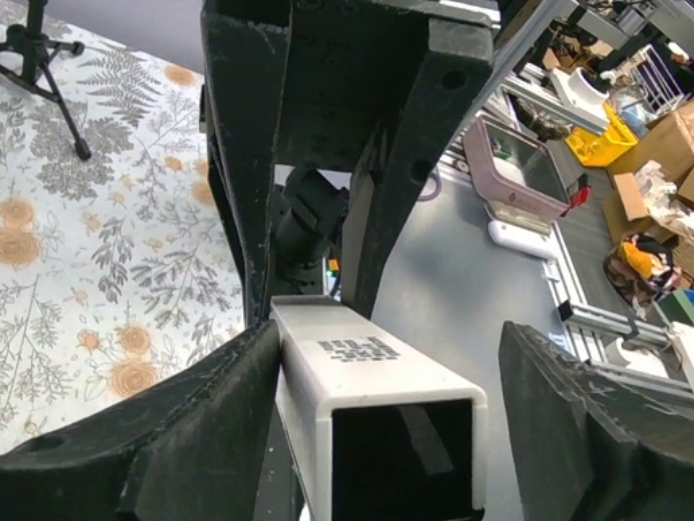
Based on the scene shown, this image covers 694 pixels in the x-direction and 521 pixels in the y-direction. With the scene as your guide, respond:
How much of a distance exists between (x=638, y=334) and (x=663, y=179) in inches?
110.04

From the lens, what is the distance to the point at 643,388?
876 mm

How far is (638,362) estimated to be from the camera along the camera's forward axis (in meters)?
0.93

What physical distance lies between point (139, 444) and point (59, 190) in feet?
2.06

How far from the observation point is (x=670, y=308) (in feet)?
9.29

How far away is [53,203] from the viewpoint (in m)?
0.62

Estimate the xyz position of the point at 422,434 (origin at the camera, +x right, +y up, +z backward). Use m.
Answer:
(0.013, -0.028, -0.094)

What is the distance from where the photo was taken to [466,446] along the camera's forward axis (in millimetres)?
95

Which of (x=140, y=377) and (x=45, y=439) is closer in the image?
(x=45, y=439)

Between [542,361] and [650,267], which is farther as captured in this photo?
[650,267]

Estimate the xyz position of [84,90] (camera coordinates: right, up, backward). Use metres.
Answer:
(-0.316, 0.205, -0.733)

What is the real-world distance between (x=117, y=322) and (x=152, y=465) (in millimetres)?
540

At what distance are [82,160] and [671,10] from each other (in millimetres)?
916

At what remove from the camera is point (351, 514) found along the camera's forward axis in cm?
9.1

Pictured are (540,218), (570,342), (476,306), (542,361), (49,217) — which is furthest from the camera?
(540,218)

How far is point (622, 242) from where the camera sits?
288.4 cm

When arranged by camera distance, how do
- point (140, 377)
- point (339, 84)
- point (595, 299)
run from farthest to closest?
point (595, 299) → point (140, 377) → point (339, 84)

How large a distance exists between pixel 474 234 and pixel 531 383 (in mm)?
851

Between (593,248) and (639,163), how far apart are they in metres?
0.91

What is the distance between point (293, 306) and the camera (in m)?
0.20

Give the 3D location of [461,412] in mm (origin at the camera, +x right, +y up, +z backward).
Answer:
(19, -25, -94)

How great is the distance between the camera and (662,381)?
0.91 m
